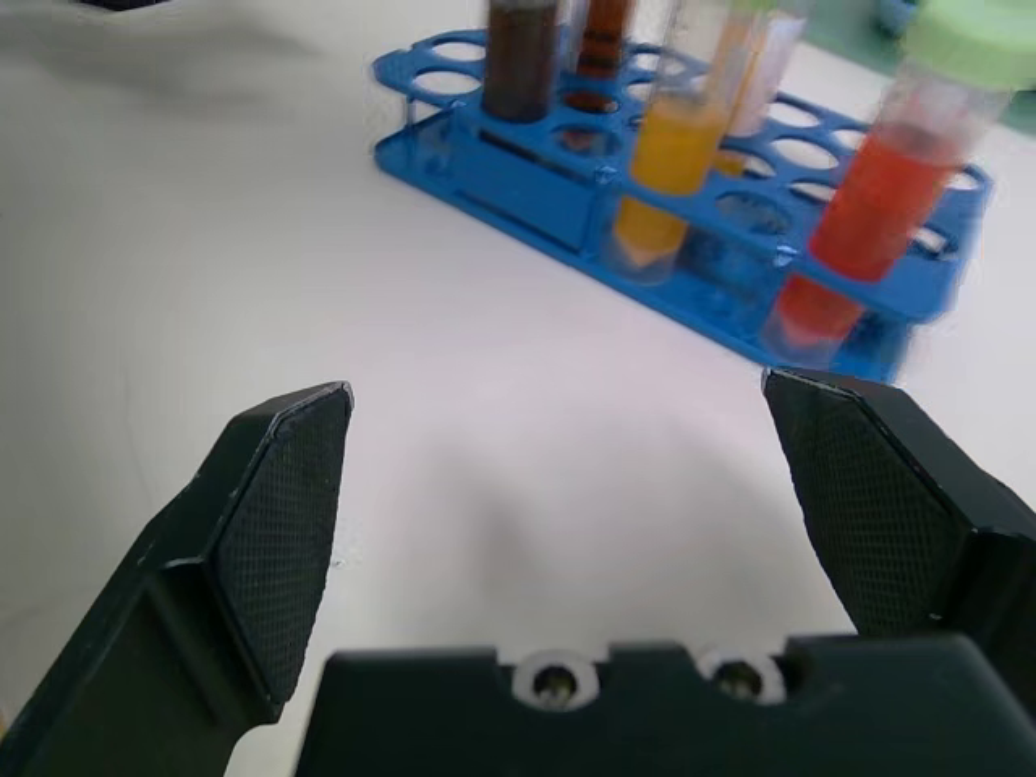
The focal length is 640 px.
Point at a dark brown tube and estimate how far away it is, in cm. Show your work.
Position in the image: (512, 44)
Edges: (485, 57), (553, 62)
Apparent size = √((553 − 485)² + (62 − 57)²) = 68 px
Actual size ≈ 2.6 cm
Depth = focal length × actual size ÷ apparent size = 640 × 2.6 ÷ 68 = 24.5 cm
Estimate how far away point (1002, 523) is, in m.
0.06
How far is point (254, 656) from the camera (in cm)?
6.7
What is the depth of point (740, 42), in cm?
19.4
